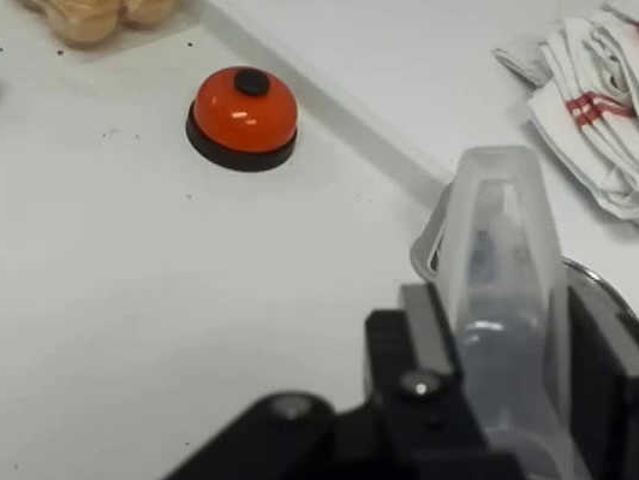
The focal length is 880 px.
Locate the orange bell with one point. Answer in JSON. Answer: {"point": [246, 116]}
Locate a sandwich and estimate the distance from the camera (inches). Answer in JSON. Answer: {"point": null, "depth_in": null}
